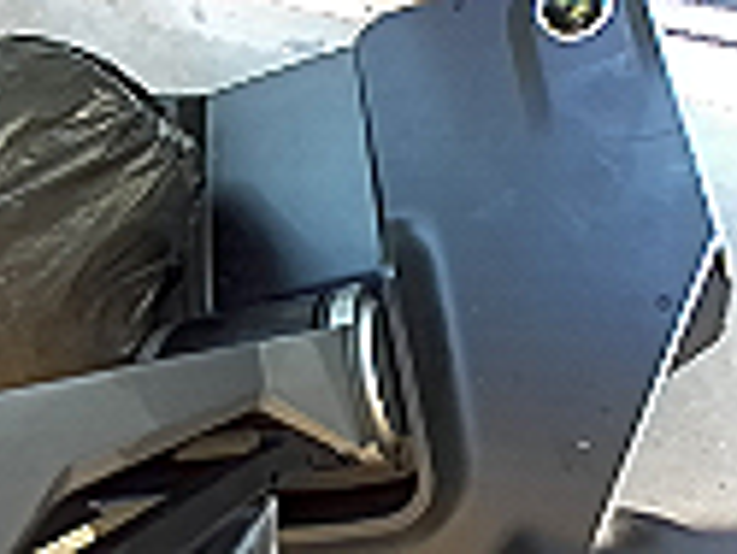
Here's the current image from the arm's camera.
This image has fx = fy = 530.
1. The point at column 209, row 132 or the point at column 403, row 73: which one is nearer the camera?
the point at column 403, row 73
2. The point at column 209, row 50 or the point at column 397, row 350: which one is nearer the camera?
the point at column 397, row 350
3. The point at column 20, row 179 or the point at column 203, row 79: which one is nearer the camera?
the point at column 20, row 179
4. Find out if the point at column 663, row 209 is farther than 0.2 m from the camera
yes
5. Determine the distance from the point at column 397, row 350 to the point at column 203, row 79.
0.629 m
